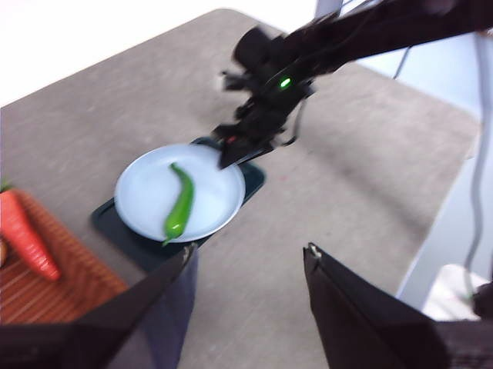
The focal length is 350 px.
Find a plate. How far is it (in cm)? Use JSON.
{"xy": [148, 188], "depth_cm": 59.6}
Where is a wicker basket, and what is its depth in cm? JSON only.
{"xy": [31, 299], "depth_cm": 45.3}
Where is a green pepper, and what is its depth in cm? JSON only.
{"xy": [177, 221], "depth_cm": 52.8}
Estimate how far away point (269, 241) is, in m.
0.550
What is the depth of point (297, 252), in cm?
54.2
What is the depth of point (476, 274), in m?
0.565
